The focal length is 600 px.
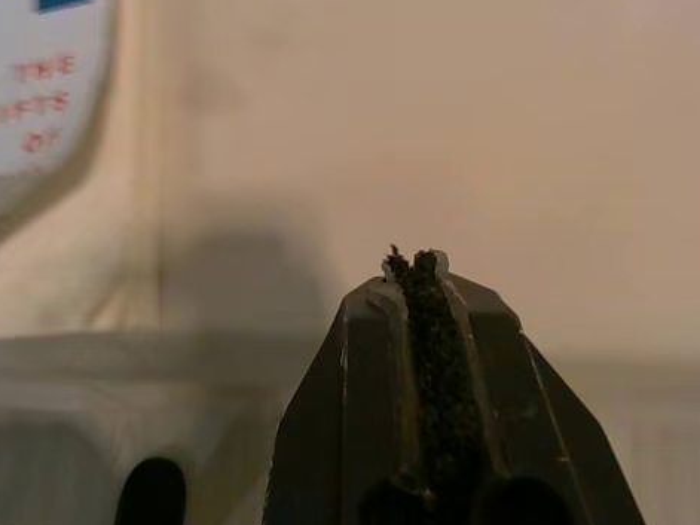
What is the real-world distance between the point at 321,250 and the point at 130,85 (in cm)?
9.5

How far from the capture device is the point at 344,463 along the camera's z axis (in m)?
0.062

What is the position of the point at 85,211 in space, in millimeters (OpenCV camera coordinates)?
(-98, -19, 219)

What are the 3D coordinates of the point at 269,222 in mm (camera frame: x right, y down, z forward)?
(-29, -14, 213)

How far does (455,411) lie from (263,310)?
0.149 metres

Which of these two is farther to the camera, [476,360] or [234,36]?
[234,36]

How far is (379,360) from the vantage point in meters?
0.073

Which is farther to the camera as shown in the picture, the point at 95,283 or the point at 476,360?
the point at 95,283

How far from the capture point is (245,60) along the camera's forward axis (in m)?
0.220

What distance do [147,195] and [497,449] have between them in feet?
0.601

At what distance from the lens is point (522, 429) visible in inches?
2.54

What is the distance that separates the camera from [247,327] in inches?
8.38

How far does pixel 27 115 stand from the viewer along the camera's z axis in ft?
0.725

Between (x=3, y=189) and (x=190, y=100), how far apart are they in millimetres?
77

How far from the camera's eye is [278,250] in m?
0.212

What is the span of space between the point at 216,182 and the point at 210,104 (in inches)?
1.16

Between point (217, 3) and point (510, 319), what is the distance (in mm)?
192

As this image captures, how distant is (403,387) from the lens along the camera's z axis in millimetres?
70

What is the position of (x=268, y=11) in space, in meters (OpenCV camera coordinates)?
(-0.031, -0.095, 0.223)

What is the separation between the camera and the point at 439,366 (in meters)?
0.074
